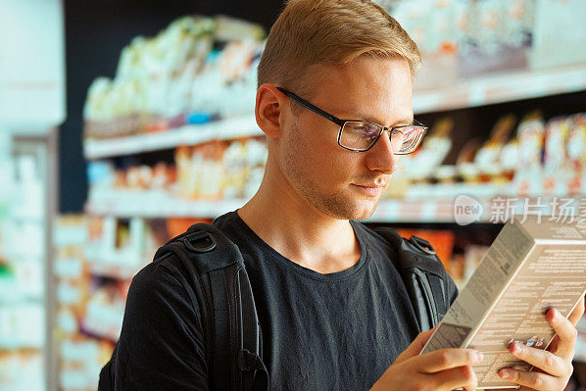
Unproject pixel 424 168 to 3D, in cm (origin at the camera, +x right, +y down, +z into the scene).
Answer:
(53, -11, 298)

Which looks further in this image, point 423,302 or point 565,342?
point 423,302

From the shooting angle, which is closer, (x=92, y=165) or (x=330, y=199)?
(x=330, y=199)

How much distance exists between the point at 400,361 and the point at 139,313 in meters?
0.39

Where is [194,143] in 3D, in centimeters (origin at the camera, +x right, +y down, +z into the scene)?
(-55, -29, 413)

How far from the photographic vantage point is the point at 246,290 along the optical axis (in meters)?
1.12

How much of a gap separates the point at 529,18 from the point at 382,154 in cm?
166

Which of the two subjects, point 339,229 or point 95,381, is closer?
point 339,229

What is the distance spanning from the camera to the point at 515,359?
105cm

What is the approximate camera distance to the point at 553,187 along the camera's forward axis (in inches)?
96.7

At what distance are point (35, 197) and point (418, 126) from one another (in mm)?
3301

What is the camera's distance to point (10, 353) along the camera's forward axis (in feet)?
13.1

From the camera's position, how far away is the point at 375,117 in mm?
1153

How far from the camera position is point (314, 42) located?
3.91 ft

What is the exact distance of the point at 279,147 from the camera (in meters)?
1.28

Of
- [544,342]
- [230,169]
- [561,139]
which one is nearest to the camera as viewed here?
[544,342]

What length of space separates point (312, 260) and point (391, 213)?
5.44ft

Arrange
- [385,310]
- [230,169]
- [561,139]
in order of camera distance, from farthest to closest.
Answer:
[230,169], [561,139], [385,310]

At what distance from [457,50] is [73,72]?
2.31 metres

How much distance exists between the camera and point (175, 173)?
4292mm

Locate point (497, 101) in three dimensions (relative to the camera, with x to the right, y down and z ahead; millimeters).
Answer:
(705, -325, 2587)

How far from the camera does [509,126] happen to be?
2.81 meters

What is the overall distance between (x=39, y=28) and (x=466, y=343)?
3.65 meters
